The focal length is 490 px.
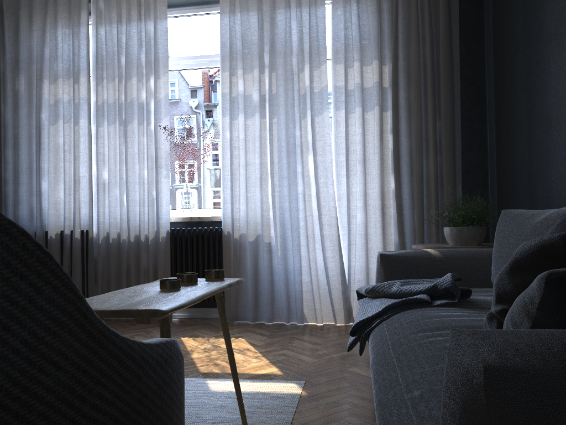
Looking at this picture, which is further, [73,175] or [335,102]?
[73,175]

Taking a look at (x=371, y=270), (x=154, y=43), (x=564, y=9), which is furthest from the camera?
(x=154, y=43)

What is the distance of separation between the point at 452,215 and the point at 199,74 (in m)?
2.58

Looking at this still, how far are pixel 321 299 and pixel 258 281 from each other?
0.51 metres

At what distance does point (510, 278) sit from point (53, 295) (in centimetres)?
81

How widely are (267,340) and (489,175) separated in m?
2.09

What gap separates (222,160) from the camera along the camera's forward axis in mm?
3881

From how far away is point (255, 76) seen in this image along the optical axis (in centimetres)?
386

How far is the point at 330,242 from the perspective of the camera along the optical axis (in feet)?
12.1

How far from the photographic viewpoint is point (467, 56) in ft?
12.4

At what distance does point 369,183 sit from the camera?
145 inches

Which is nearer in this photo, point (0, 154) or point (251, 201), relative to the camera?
point (251, 201)

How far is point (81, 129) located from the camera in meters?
4.11

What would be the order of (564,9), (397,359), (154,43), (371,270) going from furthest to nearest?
(154,43)
(371,270)
(564,9)
(397,359)

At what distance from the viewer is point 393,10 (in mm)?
3689

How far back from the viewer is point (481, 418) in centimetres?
51

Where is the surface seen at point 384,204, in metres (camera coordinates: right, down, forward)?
(0.76, -0.12, 3.66)

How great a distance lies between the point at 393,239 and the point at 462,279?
1.22 metres

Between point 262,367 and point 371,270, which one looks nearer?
point 262,367

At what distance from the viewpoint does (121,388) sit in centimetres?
56

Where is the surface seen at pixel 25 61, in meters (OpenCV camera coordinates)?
(-2.18, -1.34, 4.15)

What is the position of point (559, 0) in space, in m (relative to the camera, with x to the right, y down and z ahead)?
(1.36, -1.08, 2.41)

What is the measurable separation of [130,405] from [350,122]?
3331 mm
